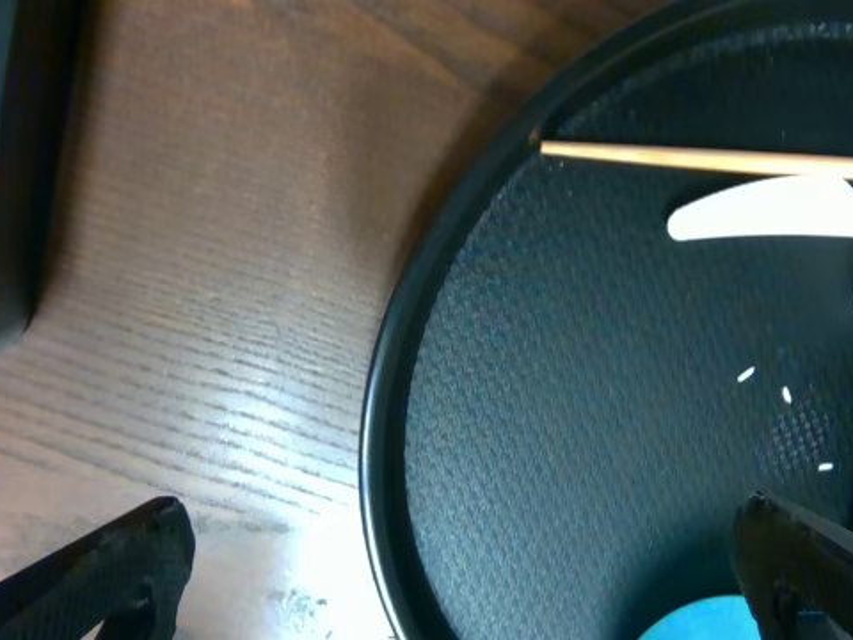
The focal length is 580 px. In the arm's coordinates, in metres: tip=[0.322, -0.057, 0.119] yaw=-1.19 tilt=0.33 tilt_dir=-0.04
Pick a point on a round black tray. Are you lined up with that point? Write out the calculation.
Round black tray: pixel (573, 443)
Spot straight below the gripper: (417, 358)
Error right in the image ≈ 0.063 m
Error up in the image ≈ -0.037 m
Image right, in the arm's axes = (cos(yaw), sin(yaw)) = (cos(-1.19), sin(-1.19)) = (0.372, -0.928)
Image up, in the arm's axes = (-sin(yaw), cos(yaw)) = (0.928, 0.372)
Move = error right × image right + error up × image up = 0.063 × (0.372, -0.928) + (-0.037) × (0.928, 0.372) = (-0.011, -0.072) m
Goal = tip + move = (0.322, -0.057) + (-0.011, -0.072) = (0.311, -0.129) m
Length of the move = √((-0.011)² + (-0.072)²) = 0.073 m
Lined up (within 0.02 m)? 0.073 ≥ 0.02, so no
